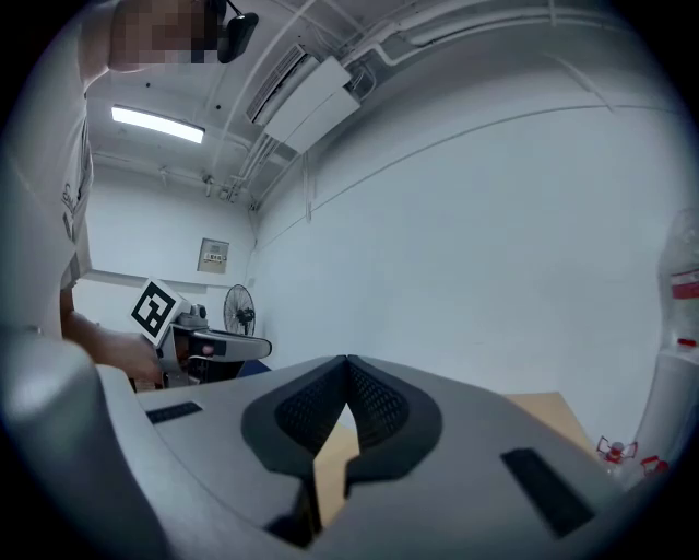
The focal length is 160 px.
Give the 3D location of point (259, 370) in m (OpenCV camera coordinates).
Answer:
(-0.630, 0.663, 0.963)

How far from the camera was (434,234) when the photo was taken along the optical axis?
0.807m

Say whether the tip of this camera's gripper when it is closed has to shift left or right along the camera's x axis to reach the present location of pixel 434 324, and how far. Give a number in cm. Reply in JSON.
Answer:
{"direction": "right", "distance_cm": 42.4}

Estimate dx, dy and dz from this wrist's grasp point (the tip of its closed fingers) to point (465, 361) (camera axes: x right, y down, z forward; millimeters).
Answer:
(538, 347, 508)

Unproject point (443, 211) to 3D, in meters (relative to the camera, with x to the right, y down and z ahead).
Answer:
(0.501, -0.337, 0.780)

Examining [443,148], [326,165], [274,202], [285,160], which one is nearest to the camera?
[443,148]

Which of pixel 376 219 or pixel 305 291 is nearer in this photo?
pixel 376 219

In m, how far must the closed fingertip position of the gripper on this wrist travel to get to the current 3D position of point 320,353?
1.322

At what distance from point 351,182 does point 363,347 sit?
1285mm

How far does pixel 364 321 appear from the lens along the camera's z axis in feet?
3.382

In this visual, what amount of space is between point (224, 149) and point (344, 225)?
218.1cm

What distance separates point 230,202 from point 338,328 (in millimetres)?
2994

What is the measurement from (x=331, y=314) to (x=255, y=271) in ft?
6.646

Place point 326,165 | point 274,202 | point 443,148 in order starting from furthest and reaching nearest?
point 274,202 > point 326,165 > point 443,148

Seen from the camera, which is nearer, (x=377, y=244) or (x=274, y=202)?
(x=377, y=244)

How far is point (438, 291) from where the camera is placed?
76.0 centimetres

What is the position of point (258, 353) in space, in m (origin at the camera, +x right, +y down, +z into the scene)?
(-0.118, 0.102, 0.184)

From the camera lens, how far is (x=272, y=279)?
6.674 ft

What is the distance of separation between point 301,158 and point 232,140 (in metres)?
0.992

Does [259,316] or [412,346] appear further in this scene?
[259,316]

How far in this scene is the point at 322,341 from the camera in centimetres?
126.3

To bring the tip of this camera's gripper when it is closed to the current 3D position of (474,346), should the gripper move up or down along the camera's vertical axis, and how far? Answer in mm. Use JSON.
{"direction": "down", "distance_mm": 270}

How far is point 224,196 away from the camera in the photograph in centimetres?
230.6

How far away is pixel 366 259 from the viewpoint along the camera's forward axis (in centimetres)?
108.4

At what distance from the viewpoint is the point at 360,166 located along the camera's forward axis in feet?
4.107

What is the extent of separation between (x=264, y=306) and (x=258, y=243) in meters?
1.204

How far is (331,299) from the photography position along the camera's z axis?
1.257m
